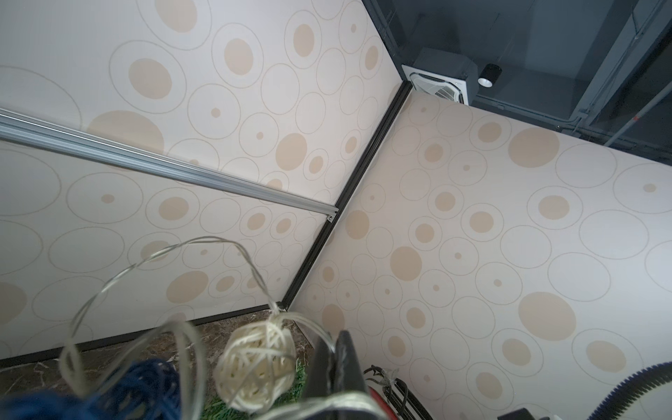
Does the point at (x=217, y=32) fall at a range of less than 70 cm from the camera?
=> Yes.
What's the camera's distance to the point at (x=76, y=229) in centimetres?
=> About 43.1 cm.
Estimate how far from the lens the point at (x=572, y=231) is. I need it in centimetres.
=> About 56.4 cm.
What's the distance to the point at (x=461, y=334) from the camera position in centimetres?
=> About 66.4 cm.
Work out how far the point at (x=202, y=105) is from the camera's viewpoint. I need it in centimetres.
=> About 46.4 cm.
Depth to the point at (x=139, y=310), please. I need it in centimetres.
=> About 59.6 cm.
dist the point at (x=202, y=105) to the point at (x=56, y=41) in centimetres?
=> About 18.9 cm.
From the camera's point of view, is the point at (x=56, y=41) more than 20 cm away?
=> Yes.
